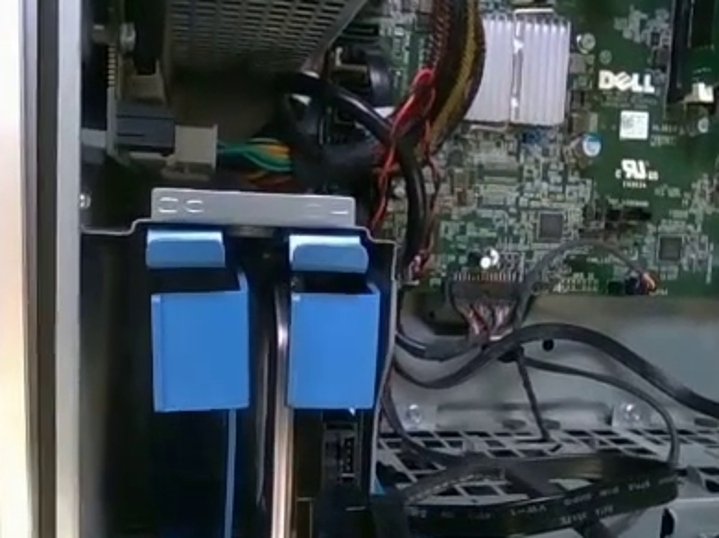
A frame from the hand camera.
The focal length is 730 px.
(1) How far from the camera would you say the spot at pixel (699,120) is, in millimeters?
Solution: Approximately 328 millimeters
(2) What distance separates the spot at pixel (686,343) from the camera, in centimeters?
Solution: Approximately 35.8 centimeters
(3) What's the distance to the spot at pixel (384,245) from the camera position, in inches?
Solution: Approximately 6.4 inches
